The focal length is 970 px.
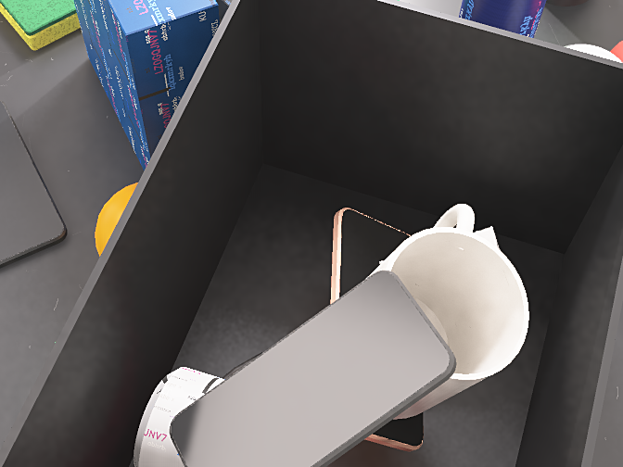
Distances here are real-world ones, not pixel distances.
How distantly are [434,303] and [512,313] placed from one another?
0.084 m

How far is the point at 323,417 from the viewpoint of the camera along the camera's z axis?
48.6 cm

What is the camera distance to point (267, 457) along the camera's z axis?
487 mm

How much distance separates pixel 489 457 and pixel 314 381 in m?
0.229

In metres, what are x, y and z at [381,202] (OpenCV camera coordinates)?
(0.056, -0.025, 0.773)

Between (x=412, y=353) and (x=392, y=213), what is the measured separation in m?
0.295

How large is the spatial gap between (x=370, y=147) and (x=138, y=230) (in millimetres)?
243

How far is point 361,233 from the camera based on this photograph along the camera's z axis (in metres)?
0.664

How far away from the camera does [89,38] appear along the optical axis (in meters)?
0.779

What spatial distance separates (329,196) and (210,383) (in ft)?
0.796

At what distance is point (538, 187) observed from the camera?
69.3 centimetres

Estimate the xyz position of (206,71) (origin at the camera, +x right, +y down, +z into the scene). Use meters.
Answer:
(-0.061, -0.093, 0.563)

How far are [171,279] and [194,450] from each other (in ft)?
0.495

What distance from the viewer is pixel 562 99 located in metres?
0.608

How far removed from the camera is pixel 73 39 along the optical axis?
33.49 inches

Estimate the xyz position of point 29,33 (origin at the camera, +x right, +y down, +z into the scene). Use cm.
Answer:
(-23.6, -16.7, 82.2)

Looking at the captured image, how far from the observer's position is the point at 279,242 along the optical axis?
2.468 ft

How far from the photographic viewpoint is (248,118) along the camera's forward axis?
2.284 feet
